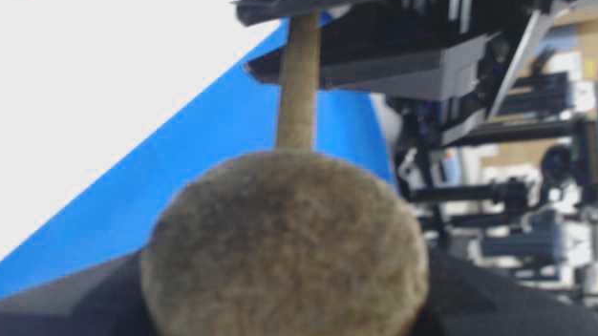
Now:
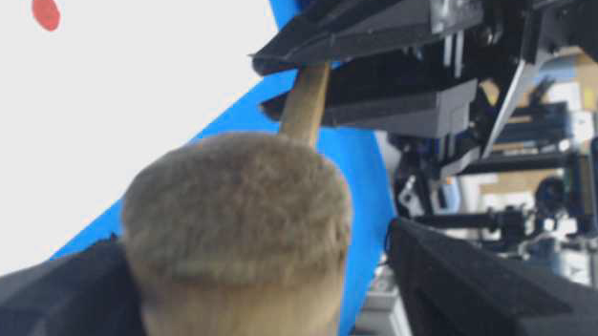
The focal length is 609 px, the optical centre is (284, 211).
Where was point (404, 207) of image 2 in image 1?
[404, 181]
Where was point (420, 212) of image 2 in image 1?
[421, 185]
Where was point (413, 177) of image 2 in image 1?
[414, 149]
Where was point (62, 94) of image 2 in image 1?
[37, 63]
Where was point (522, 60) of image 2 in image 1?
[536, 10]
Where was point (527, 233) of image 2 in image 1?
[530, 204]
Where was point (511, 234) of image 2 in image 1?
[513, 206]
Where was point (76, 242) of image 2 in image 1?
[57, 221]
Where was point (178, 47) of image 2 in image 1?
[163, 12]
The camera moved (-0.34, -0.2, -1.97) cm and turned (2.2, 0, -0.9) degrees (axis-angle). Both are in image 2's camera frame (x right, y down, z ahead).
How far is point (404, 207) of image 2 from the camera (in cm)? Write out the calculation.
Match in image 1: (404, 181)
Lens distortion: small
With the camera's turn undone = (404, 181) rotated by (-2.2, 0, 0.9) degrees = (404, 206)
Parallax in y = 206 − 207 = -1 px, too small to triangulate
Estimated depth ≈ 82.6 cm
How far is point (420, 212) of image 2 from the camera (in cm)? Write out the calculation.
Match in image 1: (421, 185)
Lens distortion: small
With the camera's turn undone = (421, 185) rotated by (-2.2, 0, 0.9) degrees = (421, 211)
Parallax in x = 421 − 420 = 1 px, too small to triangulate
Estimated depth ≈ 87.3 cm
